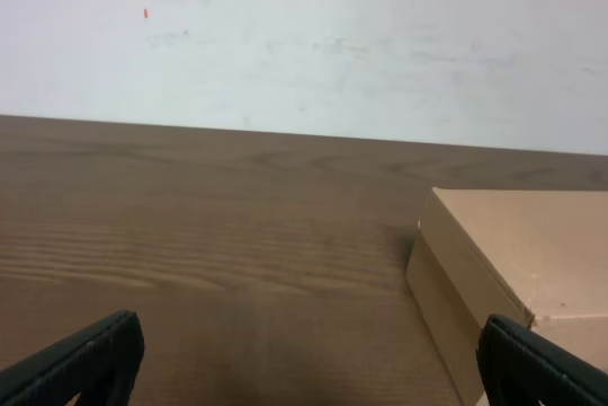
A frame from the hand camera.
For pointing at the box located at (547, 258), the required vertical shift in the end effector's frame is down.
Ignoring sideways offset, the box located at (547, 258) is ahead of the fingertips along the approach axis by 11.8 cm.
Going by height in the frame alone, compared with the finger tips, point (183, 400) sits lower.
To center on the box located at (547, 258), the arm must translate right.
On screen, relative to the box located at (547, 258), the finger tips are lower.
